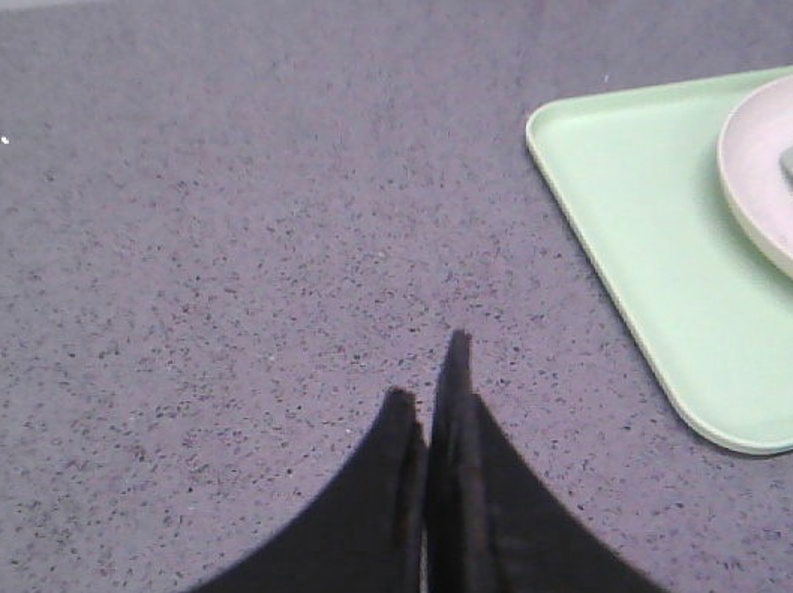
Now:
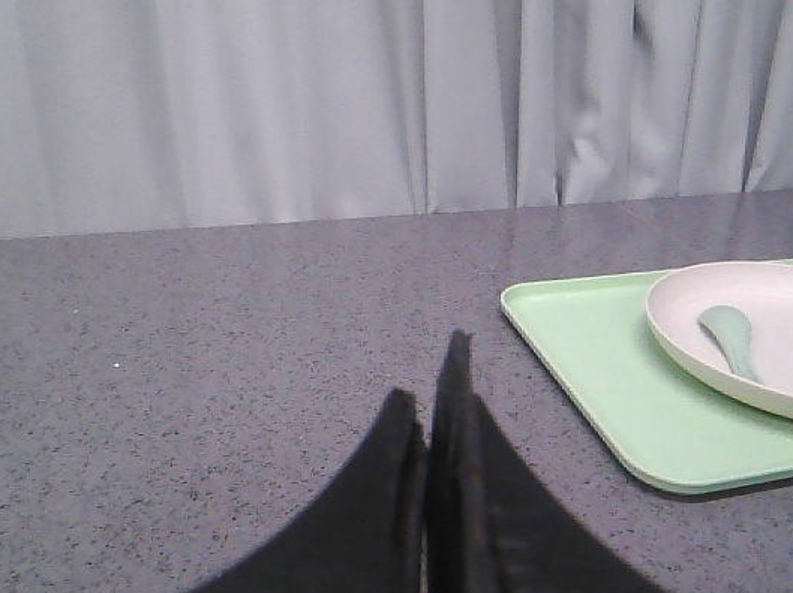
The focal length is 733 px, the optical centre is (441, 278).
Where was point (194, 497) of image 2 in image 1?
[140, 457]
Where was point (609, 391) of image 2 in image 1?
[659, 279]
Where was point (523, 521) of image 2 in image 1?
on the gripper
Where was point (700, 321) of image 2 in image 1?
[784, 163]
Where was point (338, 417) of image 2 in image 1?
[317, 324]
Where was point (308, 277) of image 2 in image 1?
[278, 85]
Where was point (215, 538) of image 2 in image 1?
[167, 521]
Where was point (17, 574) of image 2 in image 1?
out of view
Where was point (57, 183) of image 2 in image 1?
out of view
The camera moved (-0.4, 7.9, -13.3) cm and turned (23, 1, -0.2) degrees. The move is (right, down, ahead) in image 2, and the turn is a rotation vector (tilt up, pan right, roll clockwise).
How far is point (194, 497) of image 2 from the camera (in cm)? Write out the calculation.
Same point in image 1: (140, 457)
Lens distortion: small
With the camera's turn undone = (140, 457) rotated by (-23, -1, 0.2) degrees = (57, 827)
Parallax in y = 827 - 497 = 330 px
Pixels from centre = 827 - 278 = 549 px
Depth = (focal length × move down - pixels from centre × move ahead) / parallax = (733 × 7.9 - 549 × (-13.3)) / 330 = (5790.7 - (-7301.7)) / 330 = 13092.4 / 330 = 39.7 cm
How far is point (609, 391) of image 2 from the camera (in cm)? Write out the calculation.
Same point in image 1: (659, 279)
Lens distortion: small
With the camera's turn undone = (659, 279) rotated by (-23, -1, 0.2) degrees = (663, 590)
Parallax in y = 590 - 391 = 199 px
Pixels from centre = 590 - 278 = 312 px
Depth = (focal length × move down - pixels from centre × move ahead) / parallax = (733 × 7.9 - 312 × (-13.3)) / 199 = (5790.7 - (-4149.6)) / 199 = 9940.3 / 199 = 50.0 cm
